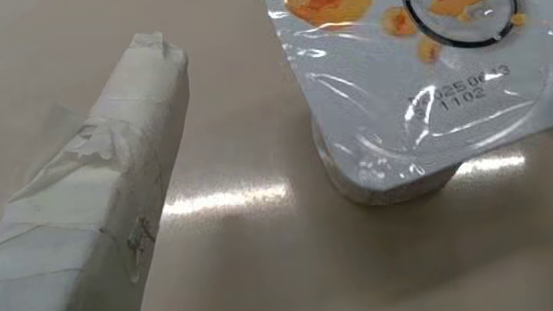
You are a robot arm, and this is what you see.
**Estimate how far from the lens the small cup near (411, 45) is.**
The distance between the lens and the small cup near (411, 45) is 0.132 m.

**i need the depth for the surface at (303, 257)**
The surface at (303, 257) appears at a camera distance of 0.176 m.

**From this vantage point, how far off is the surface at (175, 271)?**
The surface at (175, 271) appears at a camera distance of 0.176 m.

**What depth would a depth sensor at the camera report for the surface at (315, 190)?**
Looking through the camera, the surface at (315, 190) is about 0.182 m away.

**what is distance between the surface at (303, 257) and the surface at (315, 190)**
The surface at (303, 257) and the surface at (315, 190) sit about 0.021 m from each other.

